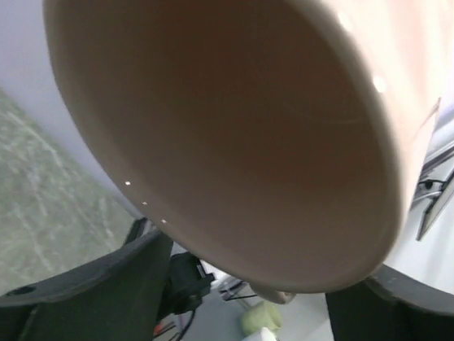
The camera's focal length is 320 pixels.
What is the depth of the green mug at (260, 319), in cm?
85.6
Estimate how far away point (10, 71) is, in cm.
62.0
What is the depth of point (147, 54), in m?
0.099
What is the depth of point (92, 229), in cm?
58.1
